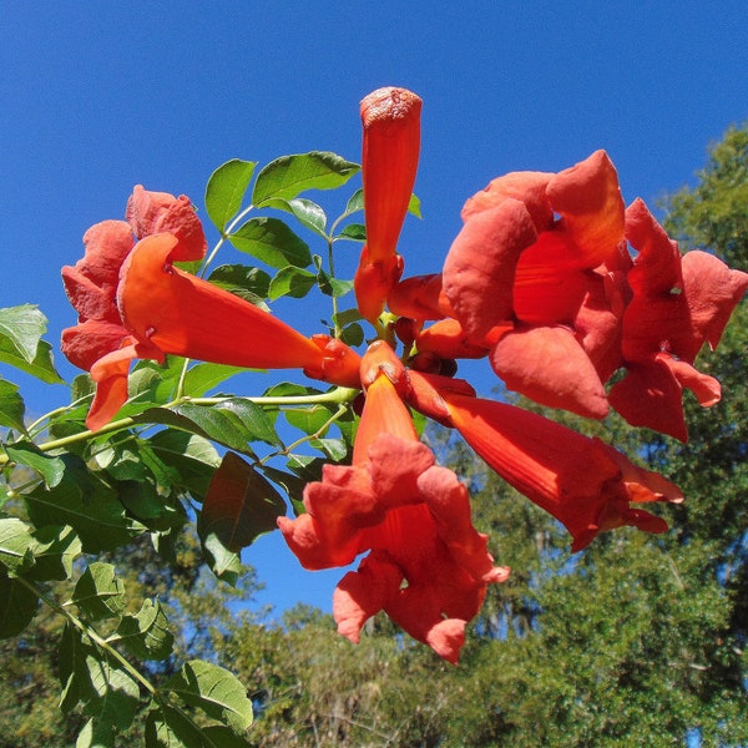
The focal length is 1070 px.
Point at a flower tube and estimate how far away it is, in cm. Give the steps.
Pixel: (395, 526)
Edges: (365, 354), (440, 656)
Span in pixels = sqrt((440 - 365)**2 + (656 - 354)**2) = 311 px
Real span ~ 6.5 cm
Depth = focal length * real span / span in pixels = 1070 * 6.5 / 311 = 22.4 cm
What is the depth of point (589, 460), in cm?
22.9
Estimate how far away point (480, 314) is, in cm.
21.6
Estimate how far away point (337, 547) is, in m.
0.217
